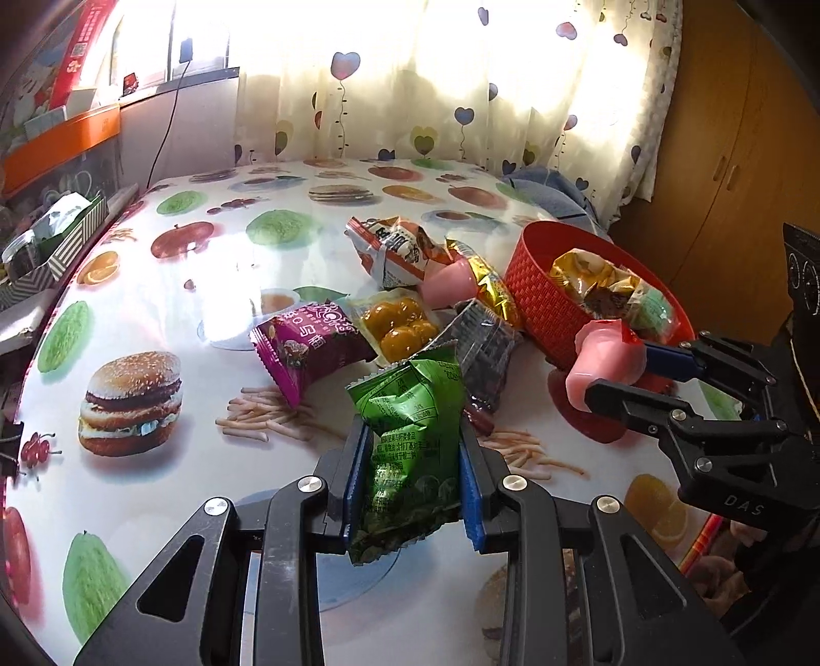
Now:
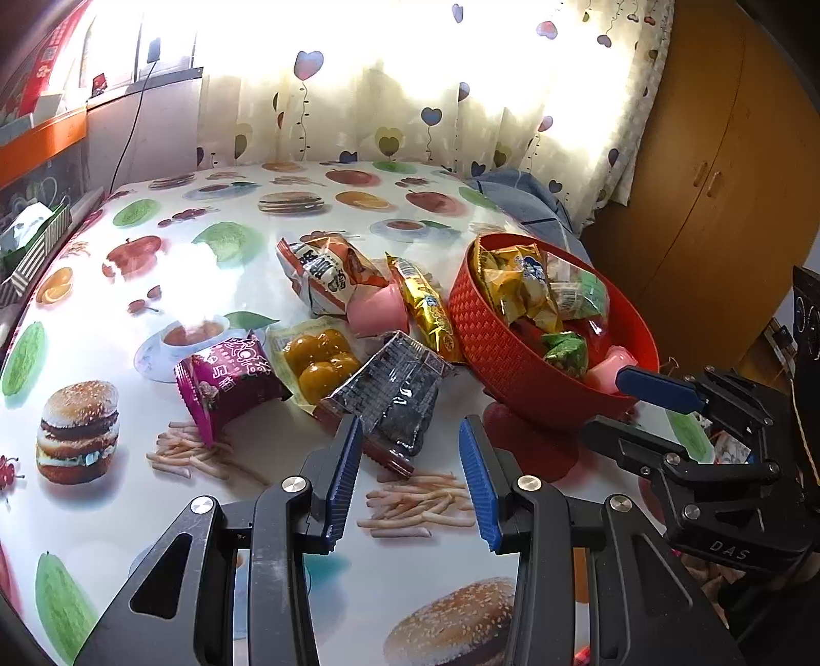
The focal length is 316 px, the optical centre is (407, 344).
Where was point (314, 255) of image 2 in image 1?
[386, 232]
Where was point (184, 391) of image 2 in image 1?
[263, 354]
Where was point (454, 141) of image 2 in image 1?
[486, 140]
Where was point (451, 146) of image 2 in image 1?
[484, 144]
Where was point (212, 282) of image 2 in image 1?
[274, 261]
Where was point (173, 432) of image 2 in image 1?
[246, 397]
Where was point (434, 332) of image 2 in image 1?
[500, 304]
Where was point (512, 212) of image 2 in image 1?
[546, 207]
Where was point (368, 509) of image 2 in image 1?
hidden
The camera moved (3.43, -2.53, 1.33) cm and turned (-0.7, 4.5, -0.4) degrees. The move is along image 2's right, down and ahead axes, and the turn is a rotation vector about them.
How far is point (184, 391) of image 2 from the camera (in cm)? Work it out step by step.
Same point in image 1: (263, 354)
Lens distortion: too large to triangulate
Estimated depth ≈ 15.1 cm
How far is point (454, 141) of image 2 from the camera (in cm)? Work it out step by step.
Same point in image 1: (486, 140)
Lens distortion: too large to triangulate
Estimated depth ≈ 64.2 cm
